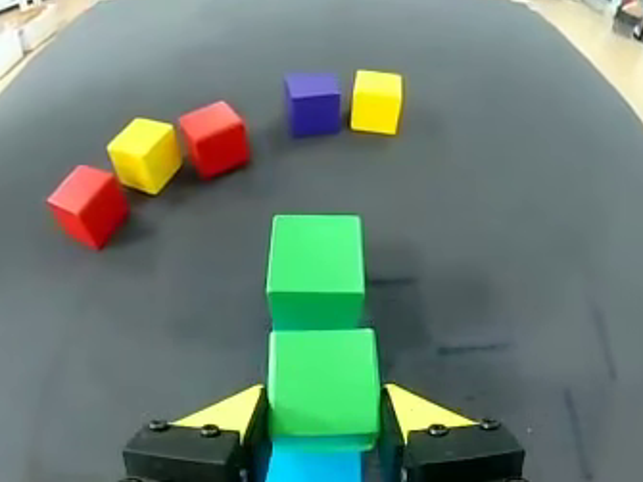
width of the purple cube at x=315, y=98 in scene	3 centimeters
